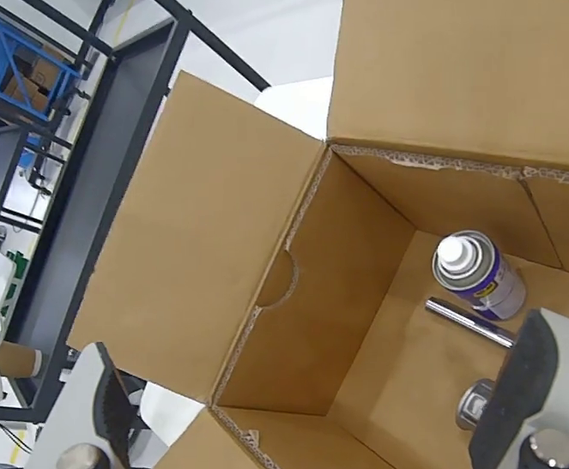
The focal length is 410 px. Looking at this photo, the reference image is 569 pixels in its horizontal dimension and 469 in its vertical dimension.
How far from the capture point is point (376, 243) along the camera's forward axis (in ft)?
1.273

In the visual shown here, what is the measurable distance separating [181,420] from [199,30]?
2.270ft

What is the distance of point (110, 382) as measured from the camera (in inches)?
3.89

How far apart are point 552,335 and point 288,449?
25.6 centimetres

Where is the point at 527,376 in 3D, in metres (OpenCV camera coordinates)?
(0.051, 0.031, 0.080)

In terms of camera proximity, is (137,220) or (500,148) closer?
(500,148)

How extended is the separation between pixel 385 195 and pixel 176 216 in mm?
177

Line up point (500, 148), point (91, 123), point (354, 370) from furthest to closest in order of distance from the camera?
point (91, 123) > point (354, 370) > point (500, 148)

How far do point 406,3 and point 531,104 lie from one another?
0.112 meters

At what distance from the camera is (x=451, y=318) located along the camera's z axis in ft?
1.158

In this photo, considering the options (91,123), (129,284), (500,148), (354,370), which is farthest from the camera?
(91,123)

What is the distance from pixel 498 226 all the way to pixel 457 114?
113mm

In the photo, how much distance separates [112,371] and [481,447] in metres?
0.089

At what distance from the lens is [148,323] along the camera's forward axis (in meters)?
0.318

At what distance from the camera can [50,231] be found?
0.921 metres

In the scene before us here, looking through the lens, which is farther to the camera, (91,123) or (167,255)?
(91,123)

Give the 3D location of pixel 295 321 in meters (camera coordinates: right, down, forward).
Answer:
(0.007, 0.079, 0.352)

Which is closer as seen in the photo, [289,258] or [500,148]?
[500,148]

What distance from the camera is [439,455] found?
0.322 metres

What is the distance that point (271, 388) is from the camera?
1.162 feet

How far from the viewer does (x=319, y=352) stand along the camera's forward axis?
38.1cm

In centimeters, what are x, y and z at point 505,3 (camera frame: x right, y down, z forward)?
(11.5, -12.2, 22.0)

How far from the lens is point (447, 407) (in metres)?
0.335
